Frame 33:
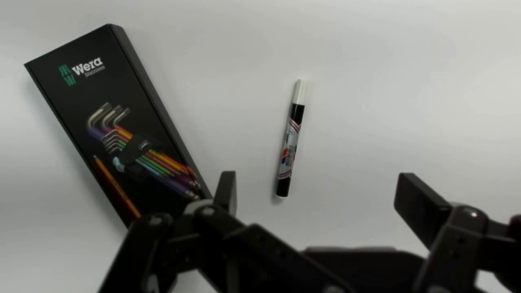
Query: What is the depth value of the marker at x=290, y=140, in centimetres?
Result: About 35.8 centimetres.
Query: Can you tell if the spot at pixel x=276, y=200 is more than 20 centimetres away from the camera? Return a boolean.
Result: True
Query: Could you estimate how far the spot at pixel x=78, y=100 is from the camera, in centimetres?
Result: Looks like 30.5 centimetres.
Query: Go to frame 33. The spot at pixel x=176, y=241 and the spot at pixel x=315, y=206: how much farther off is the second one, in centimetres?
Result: It's 28.2 centimetres farther away.
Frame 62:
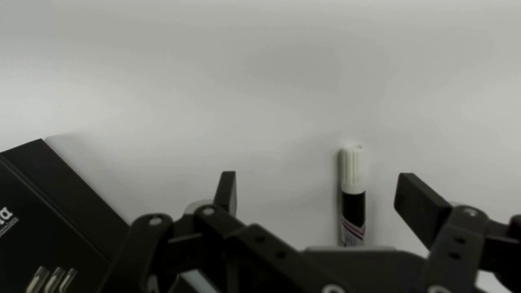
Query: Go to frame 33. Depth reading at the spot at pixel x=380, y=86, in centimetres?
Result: Around 36.0 centimetres.
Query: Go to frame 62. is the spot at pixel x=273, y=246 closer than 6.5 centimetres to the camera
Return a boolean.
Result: False
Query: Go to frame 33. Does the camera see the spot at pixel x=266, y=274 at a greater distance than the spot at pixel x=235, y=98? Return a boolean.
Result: False
